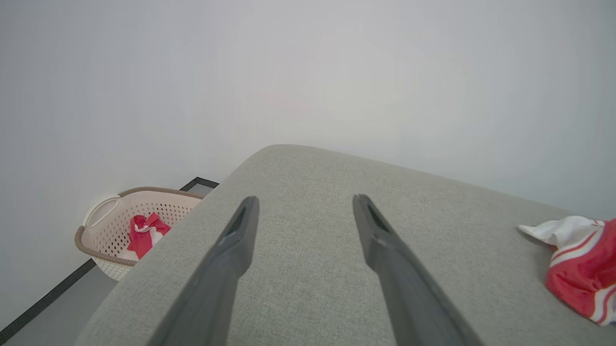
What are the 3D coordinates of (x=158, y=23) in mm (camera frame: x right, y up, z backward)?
(-402, 386, -616)

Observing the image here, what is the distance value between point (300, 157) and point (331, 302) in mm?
308

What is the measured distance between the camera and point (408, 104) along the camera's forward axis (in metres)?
0.589

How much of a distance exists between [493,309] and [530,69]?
0.520m

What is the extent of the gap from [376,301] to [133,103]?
0.719 metres

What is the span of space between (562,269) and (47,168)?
0.865 meters

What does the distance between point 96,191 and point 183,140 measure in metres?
0.315

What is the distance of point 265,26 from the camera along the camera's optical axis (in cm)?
59.3

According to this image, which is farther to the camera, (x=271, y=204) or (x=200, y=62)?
(x=200, y=62)

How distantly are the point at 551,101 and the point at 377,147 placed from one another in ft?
1.311

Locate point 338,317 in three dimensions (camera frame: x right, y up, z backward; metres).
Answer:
(0.029, -0.143, -0.221)

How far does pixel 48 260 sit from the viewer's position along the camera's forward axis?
1.582 ft

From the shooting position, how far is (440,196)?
1.371 feet

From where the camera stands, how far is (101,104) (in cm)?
53.6

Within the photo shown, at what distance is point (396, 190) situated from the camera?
0.419m

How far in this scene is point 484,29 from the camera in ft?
1.553

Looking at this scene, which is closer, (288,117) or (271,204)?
(271,204)

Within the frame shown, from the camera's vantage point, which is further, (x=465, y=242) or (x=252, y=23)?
(x=252, y=23)

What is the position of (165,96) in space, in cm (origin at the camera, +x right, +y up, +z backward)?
(-43.0, 21.3, -70.2)

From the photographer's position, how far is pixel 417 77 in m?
0.553

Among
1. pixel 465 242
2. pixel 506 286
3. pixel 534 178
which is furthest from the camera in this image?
pixel 534 178

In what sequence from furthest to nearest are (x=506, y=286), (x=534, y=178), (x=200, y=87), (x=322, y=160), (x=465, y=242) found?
(x=200, y=87), (x=534, y=178), (x=322, y=160), (x=465, y=242), (x=506, y=286)

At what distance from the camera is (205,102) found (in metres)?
0.764
